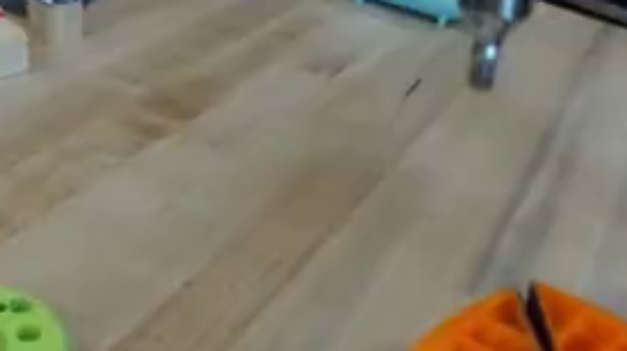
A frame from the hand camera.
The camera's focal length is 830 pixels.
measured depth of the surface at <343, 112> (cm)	63.2
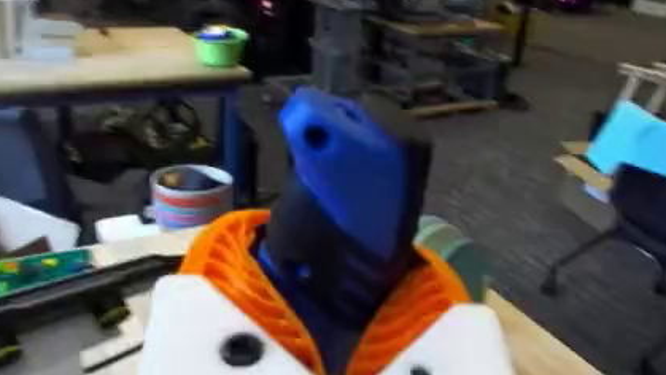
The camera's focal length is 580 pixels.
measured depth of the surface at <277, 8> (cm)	471.7
